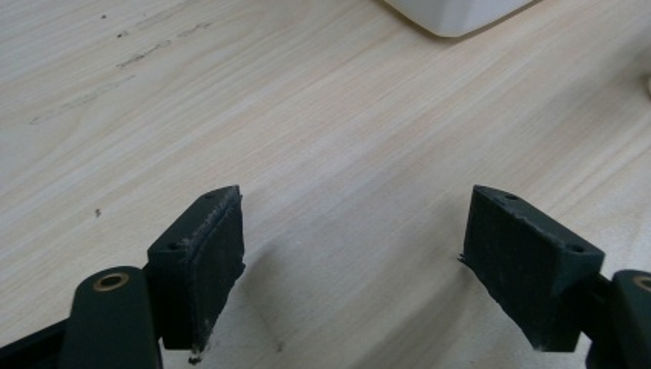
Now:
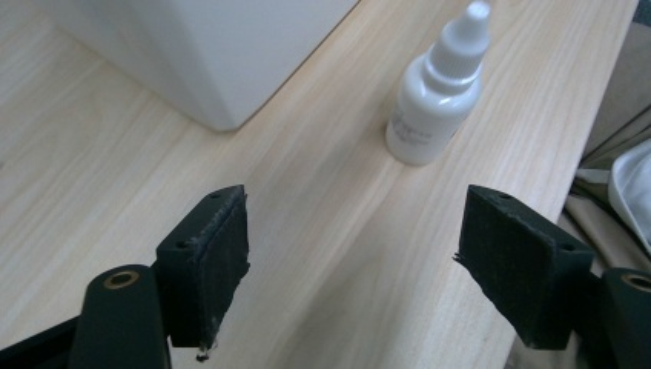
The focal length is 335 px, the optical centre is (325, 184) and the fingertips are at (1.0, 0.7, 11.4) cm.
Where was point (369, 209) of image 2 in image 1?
[620, 157]
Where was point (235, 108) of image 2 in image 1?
[476, 11]
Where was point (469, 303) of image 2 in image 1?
out of view
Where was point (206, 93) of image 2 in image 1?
out of view
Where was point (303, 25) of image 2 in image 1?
out of view
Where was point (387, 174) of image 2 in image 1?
[647, 125]
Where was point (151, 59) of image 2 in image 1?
out of view
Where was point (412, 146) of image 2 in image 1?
out of view
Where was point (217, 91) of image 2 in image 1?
out of view
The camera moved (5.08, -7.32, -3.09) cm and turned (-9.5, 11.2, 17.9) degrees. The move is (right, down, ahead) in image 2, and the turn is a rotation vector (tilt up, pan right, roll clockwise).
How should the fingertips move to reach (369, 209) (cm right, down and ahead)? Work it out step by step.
In image 1: (620, 157)
Lens distortion: small
Corrected for the turn = (620, 157) rotated by (9.5, -11.2, -17.9) degrees = (503, 35)
Shift in y = 35 - 209 = -174 px
Pixels from centre = 35 - 184 = -149 px
Depth = (focal length × move down - pixels from centre × move ahead) / shift = (335 × (-7.32) - (-149) × (-3.09)) / (-174) = (-2452.2 - 460.41) / (-174) = -2912.61 / (-174) = 16.7 cm
Right of the camera = (x - centre x) × depth / focal length = (369 - 325) × 16.7 / 335 = 2.2 cm
Down from the camera = (y - centre y) × depth / focal length = (209 - 184) × 16.7 / 335 = 1.2 cm
Offset = (right, down, depth) - fingertips = (2.2, 1.2, 16.7) - (1.0, 0.7, 11.4) = (1.2, 0.5, 5.3) cm
Between the fingers? no
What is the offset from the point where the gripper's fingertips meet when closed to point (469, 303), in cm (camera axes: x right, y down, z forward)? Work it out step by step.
In image 1: out of view, so can't triangulate
Depth by eye ≈ 15.0 cm
Right of the camera = (x - centre x) × depth / focal length = (469 - 325) × 15.0 / 335 = 6.4 cm
Down from the camera = (y - centre y) × depth / focal length = (303 - 184) × 15.0 / 335 = 5.3 cm
Offset = (right, down, depth) - fingertips = (6.4, 5.3, 15.0) - (1.0, 0.7, 11.4) = (5.4, 4.6, 3.6) cm
Between the fingers? no
